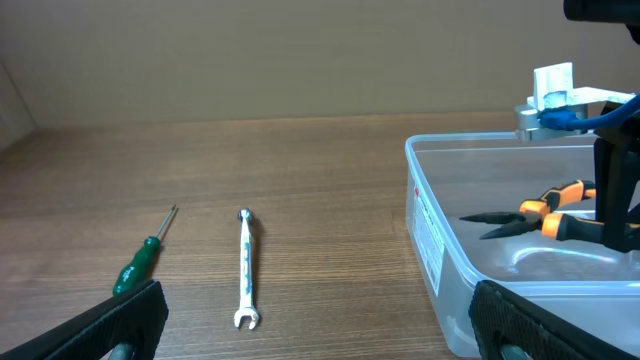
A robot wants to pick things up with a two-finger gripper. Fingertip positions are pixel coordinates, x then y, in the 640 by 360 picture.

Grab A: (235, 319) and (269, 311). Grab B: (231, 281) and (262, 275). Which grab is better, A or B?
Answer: B

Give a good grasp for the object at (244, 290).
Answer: [[231, 265], [263, 260]]

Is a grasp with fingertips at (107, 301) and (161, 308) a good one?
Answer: No

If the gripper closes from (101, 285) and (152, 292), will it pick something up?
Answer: Yes

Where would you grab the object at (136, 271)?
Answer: [[113, 260], [170, 276]]

